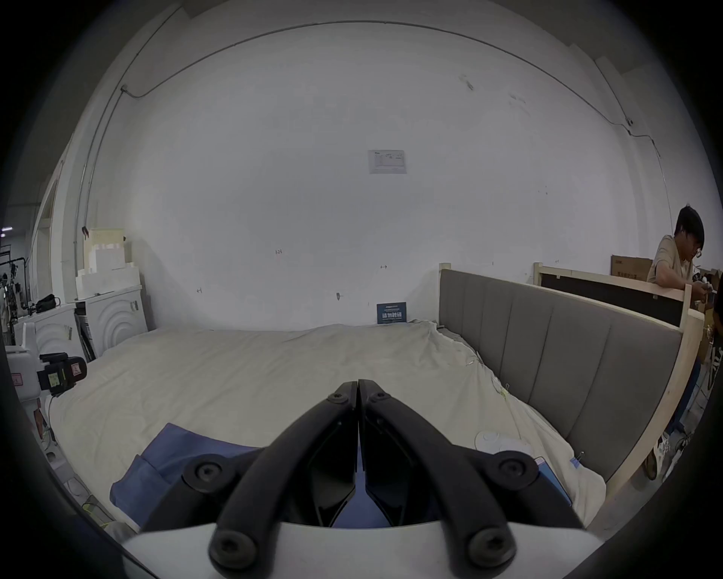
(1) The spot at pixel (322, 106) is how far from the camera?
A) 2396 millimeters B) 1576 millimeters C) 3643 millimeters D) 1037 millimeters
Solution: D) 1037 millimeters
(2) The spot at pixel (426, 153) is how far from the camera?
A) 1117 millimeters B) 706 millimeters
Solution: A) 1117 millimeters
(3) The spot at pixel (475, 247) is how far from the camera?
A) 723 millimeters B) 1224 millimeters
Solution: B) 1224 millimeters
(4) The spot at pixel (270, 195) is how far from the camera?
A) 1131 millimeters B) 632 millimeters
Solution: A) 1131 millimeters
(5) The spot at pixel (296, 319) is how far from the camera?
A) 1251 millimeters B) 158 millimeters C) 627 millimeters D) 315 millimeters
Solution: A) 1251 millimeters
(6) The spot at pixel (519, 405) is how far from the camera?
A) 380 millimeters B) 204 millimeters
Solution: A) 380 millimeters
